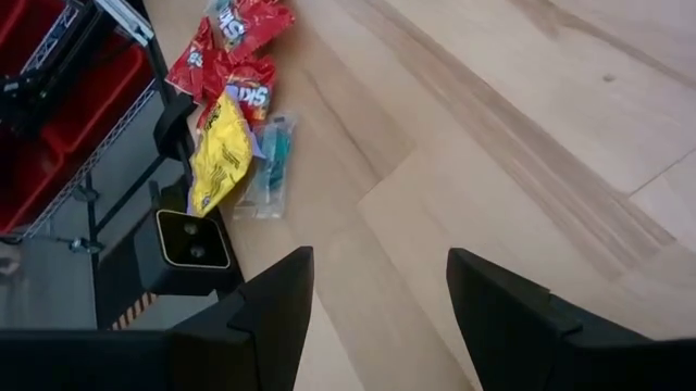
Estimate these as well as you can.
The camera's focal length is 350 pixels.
Input: In normalised coordinates running from -1 at the left edge to +1 at the right edge, is the red packet near (185, 76)'s horizontal coordinate negative or positive?
Output: negative
Input: If a spotlight crossed the photo starting at the right edge, would it light the red packet near (185, 76) before or after lighting the centre?
Output: after
Input: Taking the top-left corner as the origin, which would have the minimum y pixel coordinate, the yellow packet near (221, 159) or the red packet near (185, 76)?
Output: the red packet
Input: Looking at a transparency of this image from the side where it reads correctly, is the yellow packet near (221, 159) to the left or right?
Output: left
